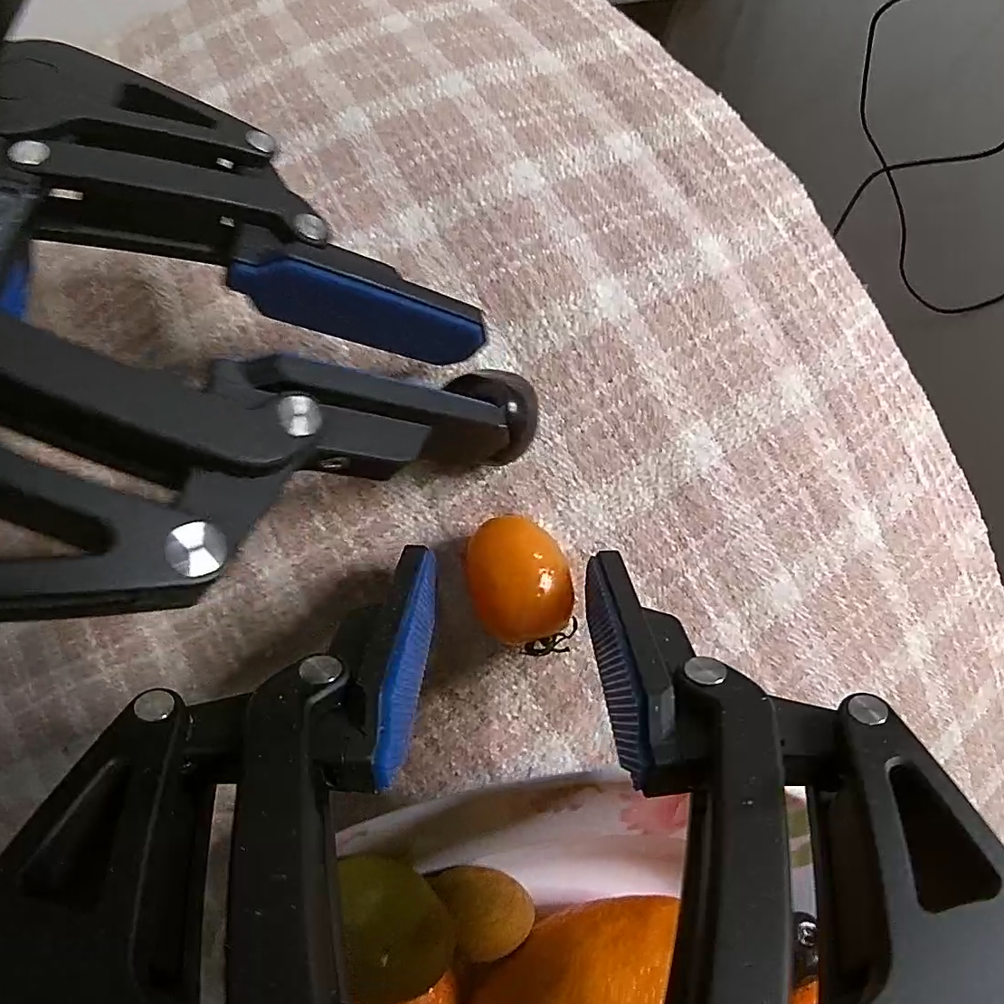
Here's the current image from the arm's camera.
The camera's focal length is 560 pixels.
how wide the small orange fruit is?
About 2.2 cm.
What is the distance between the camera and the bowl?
About 9.7 cm.
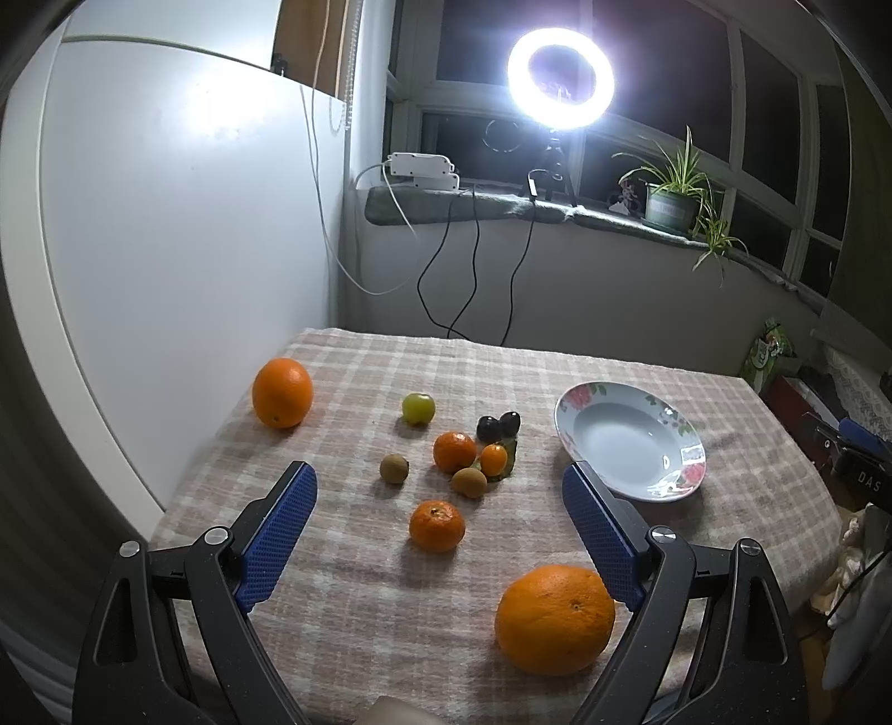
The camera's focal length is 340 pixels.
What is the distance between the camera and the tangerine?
About 21.5 cm.
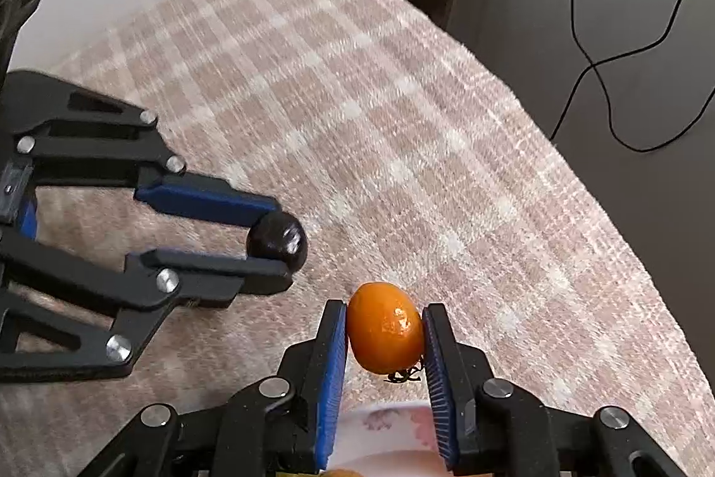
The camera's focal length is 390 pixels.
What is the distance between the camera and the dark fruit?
About 14.0 cm.
